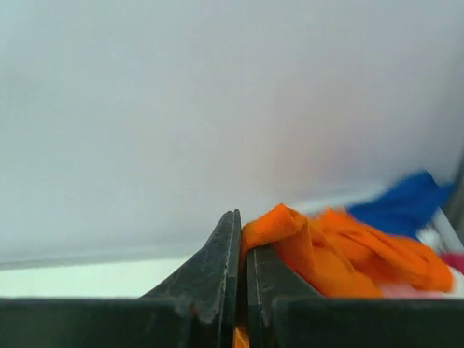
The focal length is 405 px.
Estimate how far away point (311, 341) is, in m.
0.032
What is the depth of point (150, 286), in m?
0.671
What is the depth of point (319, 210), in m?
0.606
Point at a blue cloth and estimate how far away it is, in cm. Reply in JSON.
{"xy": [405, 203], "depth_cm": 57.6}
